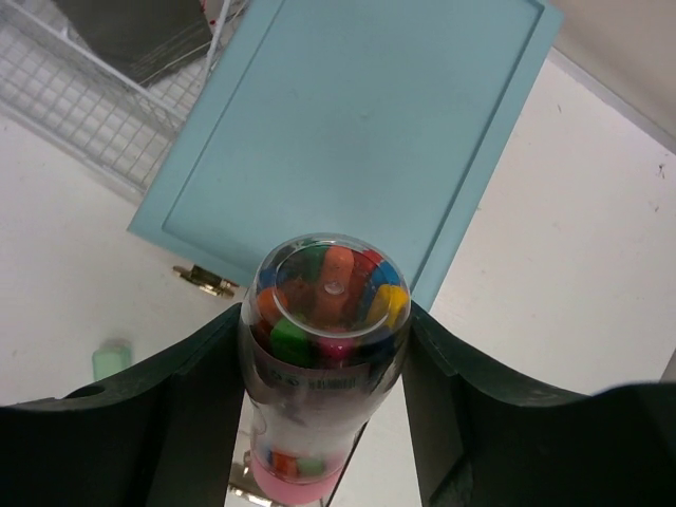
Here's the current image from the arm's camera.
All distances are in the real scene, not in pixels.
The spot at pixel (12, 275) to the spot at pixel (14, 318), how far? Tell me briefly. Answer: Roughly 3.5 cm.
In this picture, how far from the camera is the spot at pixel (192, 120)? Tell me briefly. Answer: Somewhere near 21.3 cm.
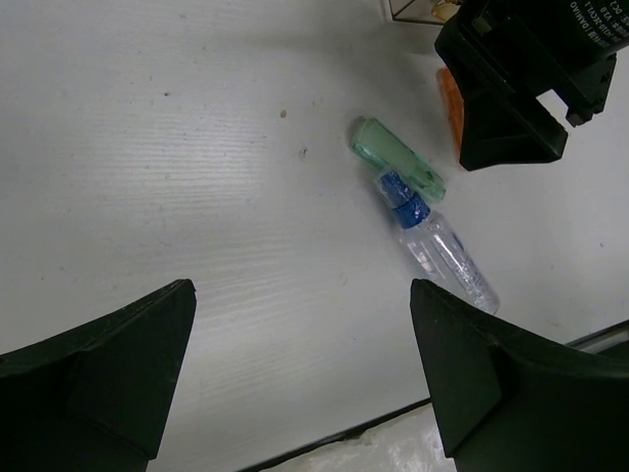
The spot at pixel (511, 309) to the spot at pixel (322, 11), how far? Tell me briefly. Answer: Roughly 27.7 cm.
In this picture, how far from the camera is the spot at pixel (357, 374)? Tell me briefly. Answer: Somewhere near 26.2 cm.
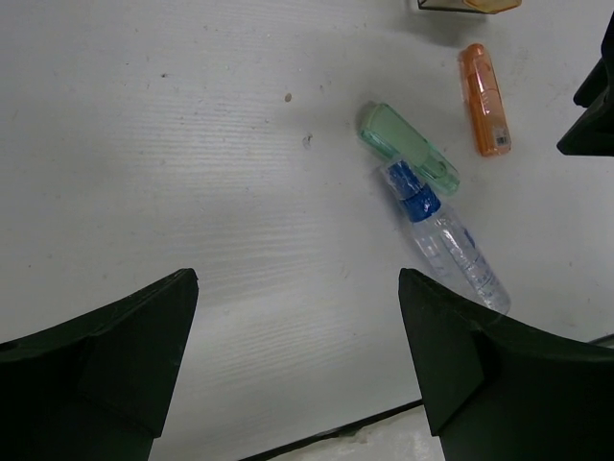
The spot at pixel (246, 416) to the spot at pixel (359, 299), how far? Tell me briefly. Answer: Roughly 9.7 cm.
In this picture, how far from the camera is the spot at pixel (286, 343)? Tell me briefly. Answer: Somewhere near 22.2 cm.
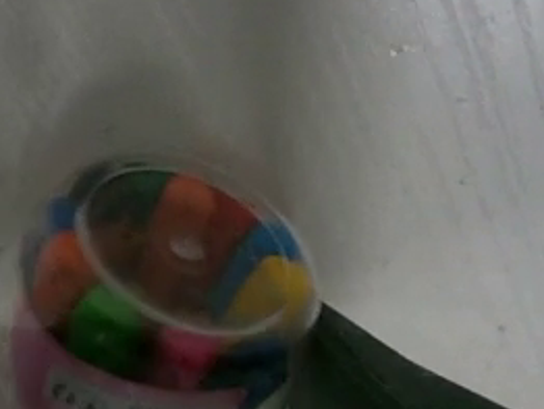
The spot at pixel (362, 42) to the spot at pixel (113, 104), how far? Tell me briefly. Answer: Roughly 4.0 cm.
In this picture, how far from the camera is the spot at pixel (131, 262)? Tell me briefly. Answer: Somewhere near 11.0 cm.
